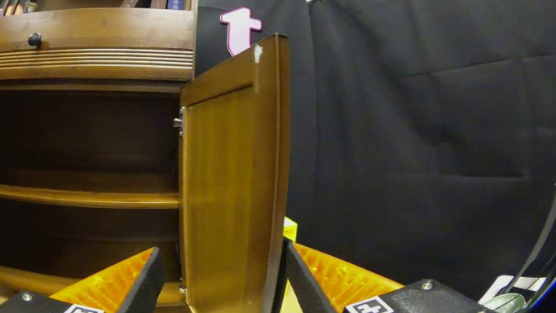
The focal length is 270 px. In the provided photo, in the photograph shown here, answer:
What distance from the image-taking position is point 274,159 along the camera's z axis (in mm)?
181

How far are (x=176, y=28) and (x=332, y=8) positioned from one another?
3.762ft

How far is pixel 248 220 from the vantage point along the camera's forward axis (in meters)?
0.220

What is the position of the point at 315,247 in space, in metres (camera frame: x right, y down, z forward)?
(0.208, 0.516, 1.234)

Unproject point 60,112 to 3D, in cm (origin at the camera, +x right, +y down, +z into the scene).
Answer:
(-68.7, -14.1, 60.8)

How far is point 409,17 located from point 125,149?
1.196 meters

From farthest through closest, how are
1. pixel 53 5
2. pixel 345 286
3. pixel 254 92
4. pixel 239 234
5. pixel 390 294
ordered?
pixel 53 5 → pixel 239 234 → pixel 254 92 → pixel 345 286 → pixel 390 294

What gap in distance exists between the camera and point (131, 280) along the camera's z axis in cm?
10.1

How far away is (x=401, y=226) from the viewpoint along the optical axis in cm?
86.7

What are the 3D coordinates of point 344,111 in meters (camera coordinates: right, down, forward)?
(0.310, -0.224, 1.150)

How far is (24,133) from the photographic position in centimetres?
54.3

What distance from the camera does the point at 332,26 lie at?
1.194 meters

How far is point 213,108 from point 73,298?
10.11 inches

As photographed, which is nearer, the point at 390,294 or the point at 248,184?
the point at 390,294

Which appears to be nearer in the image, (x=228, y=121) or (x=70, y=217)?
(x=228, y=121)

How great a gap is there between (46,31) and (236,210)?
0.467 meters

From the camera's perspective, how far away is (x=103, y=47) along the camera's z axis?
0.326 meters

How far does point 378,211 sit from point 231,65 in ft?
3.053

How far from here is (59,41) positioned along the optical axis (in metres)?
0.282

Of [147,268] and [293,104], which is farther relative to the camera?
[293,104]

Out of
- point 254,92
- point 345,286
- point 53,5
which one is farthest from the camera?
point 53,5

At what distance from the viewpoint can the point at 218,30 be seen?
0.997 meters

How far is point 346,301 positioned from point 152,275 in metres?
0.100
